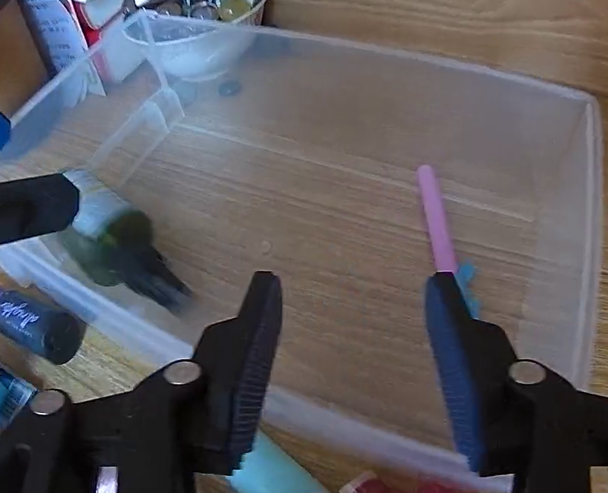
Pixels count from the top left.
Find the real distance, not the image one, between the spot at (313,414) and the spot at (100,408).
It comes to 0.051 metres.
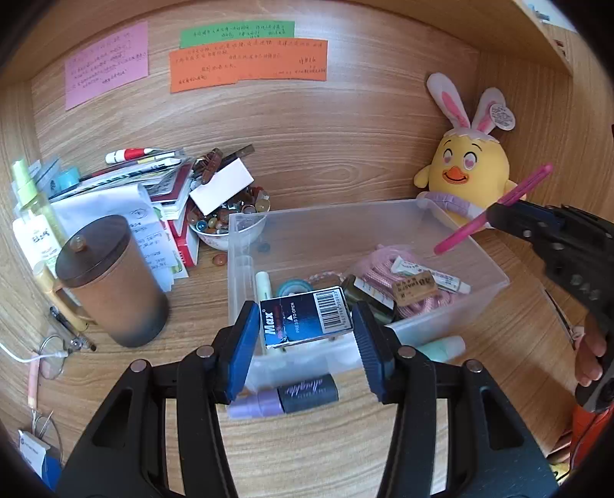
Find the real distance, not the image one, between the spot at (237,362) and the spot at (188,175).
It comes to 0.248 metres.
